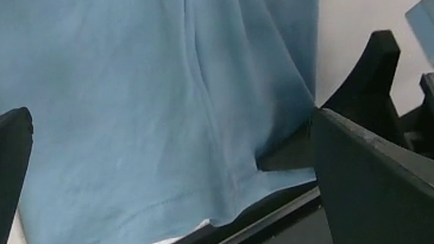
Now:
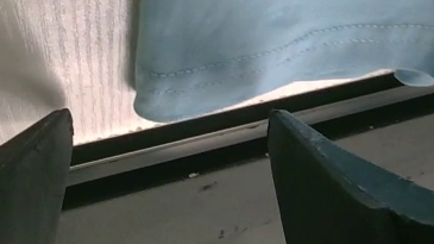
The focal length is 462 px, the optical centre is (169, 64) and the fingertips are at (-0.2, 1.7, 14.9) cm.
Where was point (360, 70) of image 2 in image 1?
[184, 227]
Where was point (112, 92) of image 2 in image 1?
out of view
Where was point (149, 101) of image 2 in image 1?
out of view
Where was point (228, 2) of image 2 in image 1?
[73, 216]
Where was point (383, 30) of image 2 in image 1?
[179, 200]
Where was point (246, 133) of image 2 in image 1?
out of view
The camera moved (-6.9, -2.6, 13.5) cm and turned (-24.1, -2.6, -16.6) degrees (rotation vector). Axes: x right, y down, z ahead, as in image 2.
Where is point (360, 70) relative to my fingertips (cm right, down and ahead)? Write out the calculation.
Match in image 1: (184, 227)
Lens distortion: small
Corrected for the turn = (184, 227) rotated by (24.1, 2.6, 16.6) degrees = (186, 30)
Shift in x = 186 - 360 = -174 px
Pixels from centre = 186 - 169 = 17 px
Depth = (focal length * move right - pixels from centre * move ahead) / shift = (462 * (-6.9) - 17 * 13.5) / (-174) = (-3187.8 - 229.5) / (-174) = -3417.3 / (-174) = 19.6 cm
Right of the camera ~ 8.3 cm
Down from the camera ~ 0.3 cm
From the fingertips = (right, down, depth) - fingertips = (8.3, 0.3, 19.6) - (-0.2, 1.7, 14.9) = (8.5, -1.4, 4.7) cm
Would the fingertips close on that exact spot? no
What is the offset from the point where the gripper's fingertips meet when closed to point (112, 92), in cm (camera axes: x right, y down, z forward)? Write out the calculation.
Match in image 1: out of view, so can't triangulate
Depth ~ 15.9 cm
Right of the camera = (x - centre x) * depth / focal length = (112 - 169) * 15.9 / 462 = -2.0 cm
Down from the camera = (y - centre y) * depth / focal length = (92 - 64) * 15.9 / 462 = 1.0 cm
From the fingertips = (right, down, depth) - fingertips = (-2.0, 1.0, 15.9) - (-0.2, 1.7, 14.9) = (-1.8, -0.7, 1.0) cm
Would the fingertips close on that exact spot? maybe
